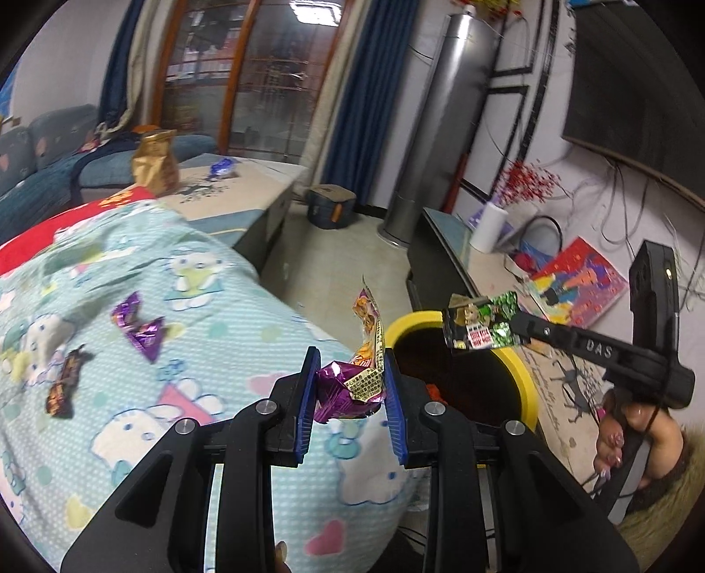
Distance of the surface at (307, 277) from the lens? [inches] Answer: Around 52.2 inches
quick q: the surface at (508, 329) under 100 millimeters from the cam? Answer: No
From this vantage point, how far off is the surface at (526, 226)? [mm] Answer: Around 975 millimeters
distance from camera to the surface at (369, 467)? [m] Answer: Around 0.166 meters
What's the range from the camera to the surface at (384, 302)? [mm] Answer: Around 1304 millimeters
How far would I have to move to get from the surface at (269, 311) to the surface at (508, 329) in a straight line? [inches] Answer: Around 9.1 inches
